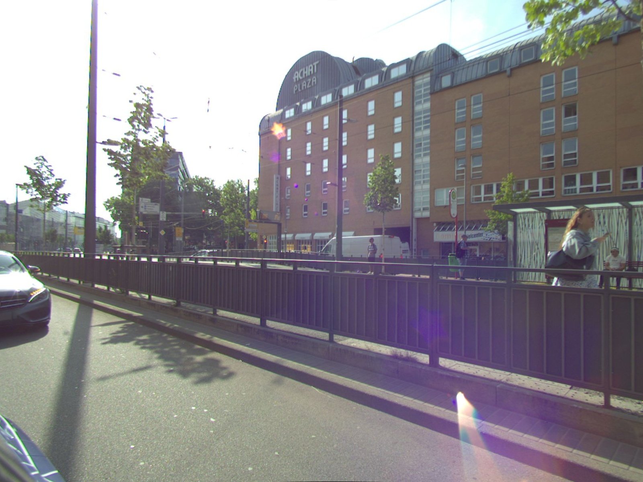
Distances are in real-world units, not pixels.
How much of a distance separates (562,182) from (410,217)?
47.8 ft

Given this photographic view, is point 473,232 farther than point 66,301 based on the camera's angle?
Yes

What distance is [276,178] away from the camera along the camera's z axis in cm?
5851

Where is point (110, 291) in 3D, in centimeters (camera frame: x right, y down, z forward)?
(-564, 131, 1094)

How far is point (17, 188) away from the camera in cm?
2295

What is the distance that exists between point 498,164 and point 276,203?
3227cm

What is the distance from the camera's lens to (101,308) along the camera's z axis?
9297 millimetres

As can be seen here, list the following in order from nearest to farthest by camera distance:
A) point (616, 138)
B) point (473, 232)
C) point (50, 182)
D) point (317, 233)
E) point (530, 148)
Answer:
point (50, 182) < point (616, 138) < point (530, 148) < point (473, 232) < point (317, 233)

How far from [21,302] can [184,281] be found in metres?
3.00

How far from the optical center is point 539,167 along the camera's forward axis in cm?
3267

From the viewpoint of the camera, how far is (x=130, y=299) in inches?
372

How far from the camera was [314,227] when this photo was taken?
53069mm

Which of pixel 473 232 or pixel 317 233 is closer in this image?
pixel 473 232

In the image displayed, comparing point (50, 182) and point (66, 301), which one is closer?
point (66, 301)

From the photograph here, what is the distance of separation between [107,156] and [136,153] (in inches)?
39.1

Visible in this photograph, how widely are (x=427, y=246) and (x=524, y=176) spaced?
1144 cm

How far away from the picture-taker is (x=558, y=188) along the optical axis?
31509 mm

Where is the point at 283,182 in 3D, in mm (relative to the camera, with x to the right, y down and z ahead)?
(-5406, -8244, 58295)

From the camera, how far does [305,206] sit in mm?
54865

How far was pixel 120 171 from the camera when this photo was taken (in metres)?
11.8

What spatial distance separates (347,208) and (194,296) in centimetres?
4179

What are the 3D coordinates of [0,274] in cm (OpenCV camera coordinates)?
(-633, 64, 816)

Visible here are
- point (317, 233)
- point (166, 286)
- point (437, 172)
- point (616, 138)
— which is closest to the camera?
point (166, 286)
